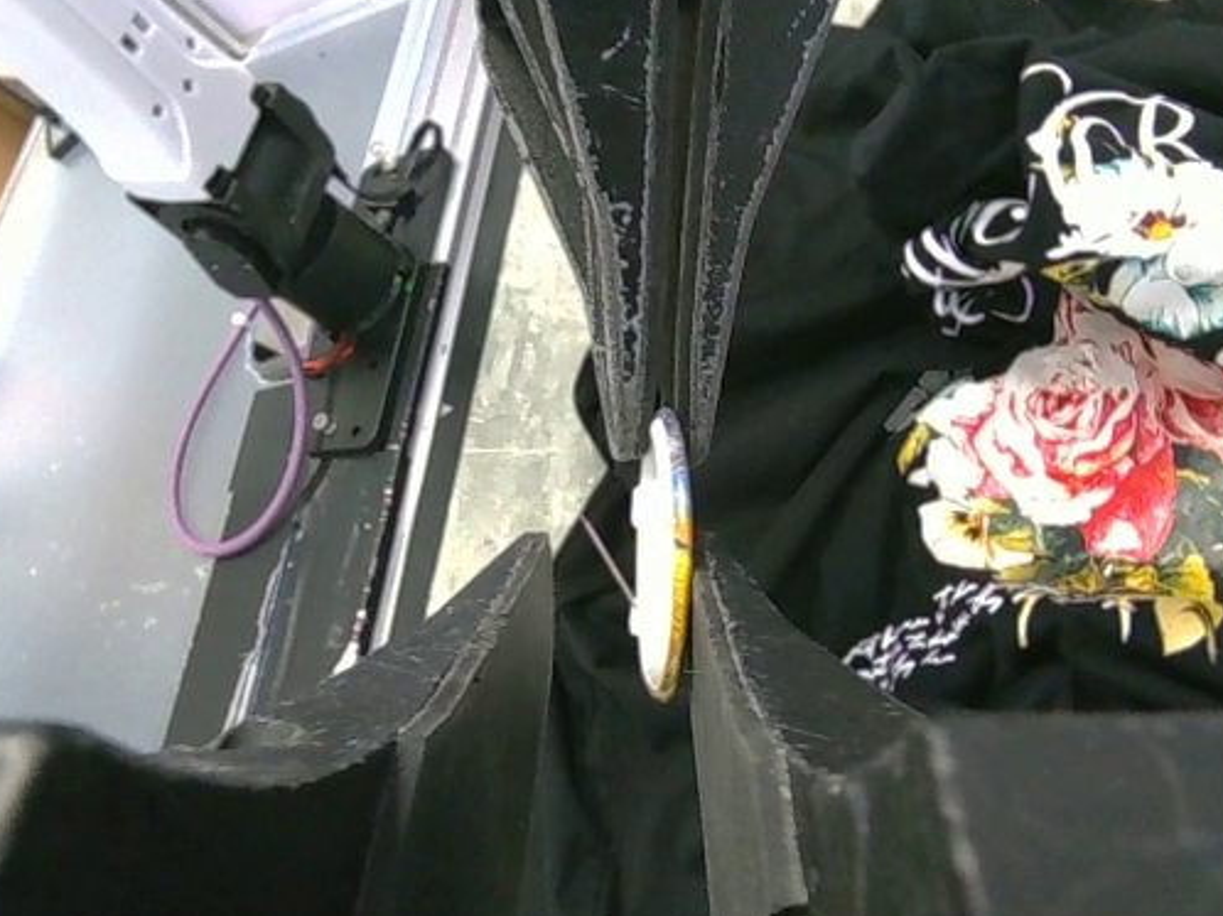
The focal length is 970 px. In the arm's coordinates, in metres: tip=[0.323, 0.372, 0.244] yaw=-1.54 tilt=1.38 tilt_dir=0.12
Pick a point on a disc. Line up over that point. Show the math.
Disc: pixel (661, 551)
Where the gripper would land: (928, 763)
Gap right in the image: about 0.012 m, ignoring height (the point only appears left of the landing spot because of the viewpoint)
Gap up in the image: about -0.005 m, ignoring height (the point only appears above the landing spot because of the viewpoint)
Image right, in the arm's axes = (cos(yaw), sin(yaw)) = (cos(-1.54), sin(-1.54)) = (0.031, -1.000)
Image up, in the arm's axes = (-sin(yaw), cos(yaw)) = (1.000, 0.031)
Move = gap right * image right + gap up * image up = 0.012 * (0.031, -1.000) + (-0.005) * (1.000, 0.031) = (-0.005, -0.012) m
Target = tip + move = (0.323, 0.372) + (-0.005, -0.012) = (0.318, 0.360) m
Length of the move = sqrt((-0.005)^2 + (-0.012)^2) = 0.013 m
Lined up already (within 0.02 m)? 0.013 < 0.02, so yes
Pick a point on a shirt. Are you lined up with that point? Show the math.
Shirt: pixel (828, 342)
Where the gripper would land: (928, 763)
Gap right in the image: about -0.015 m
Gap up in the image: about 0.160 m
Image right, in the arm's axes = (cos(yaw), sin(yaw)) = (cos(-1.54), sin(-1.54)) = (0.031, -1.000)
Image up, in the arm's axes = (-sin(yaw), cos(yaw)) = (1.000, 0.031)
Move = gap right * image right + gap up * image up = -0.015 * (0.031, -1.000) + 0.160 * (1.000, 0.031) = (0.160, 0.020) m
Target = tip + move = (0.323, 0.372) + (0.160, 0.020) = (0.483, 0.392) m
Length of the move = sqrt(0.160^2 + 0.020^2) = 0.161 m
Lined up (within 0.02 m)? 0.161 >= 0.02, so no
